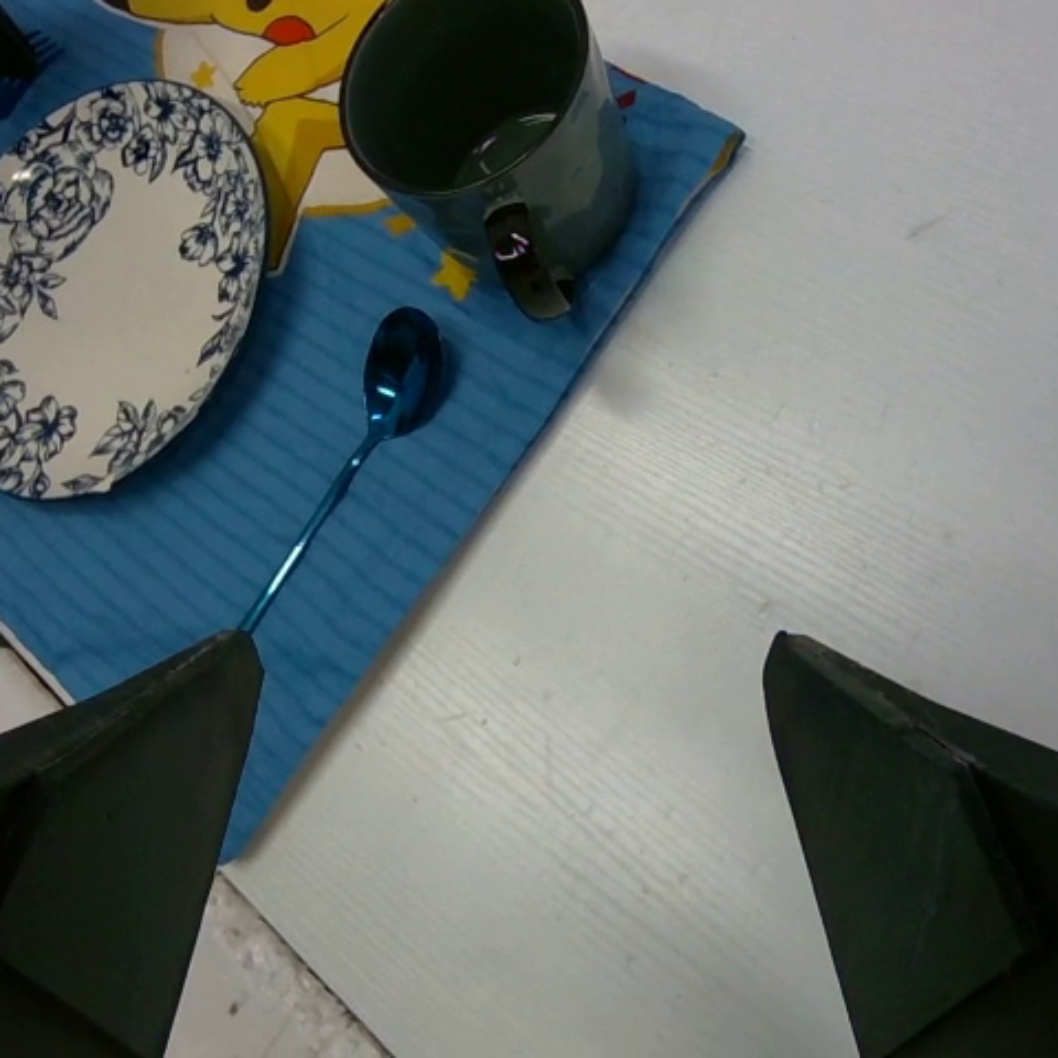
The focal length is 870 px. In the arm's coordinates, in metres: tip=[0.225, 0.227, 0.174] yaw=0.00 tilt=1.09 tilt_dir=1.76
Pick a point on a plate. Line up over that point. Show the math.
Plate: at (93, 285)
Going straight down, the gripper lands at: (681, 677)
Offset right in the picture ≈ -0.283 m
Offset up in the picture ≈ 0.197 m
Picture right, in the arm's axes = (cos(yaw), sin(yaw)) = (cos(0.00), sin(0.00)) = (1.000, 0.000)
Picture up, in the arm's axes = (-sin(yaw), cos(yaw)) = (0.000, 1.000)
Move = offset right × picture right + offset up × picture up = -0.283 × (1.000, 0.000) + 0.197 × (0.000, 1.000) = (-0.283, 0.197) m
Goal = tip + move = (0.225, 0.227) + (-0.283, 0.197) = (-0.058, 0.424) m
Distance to move = √((-0.283)² + 0.197²) = 0.345 m
Lined up already (within 0.02 m)? 0.345 ≥ 0.02, so no
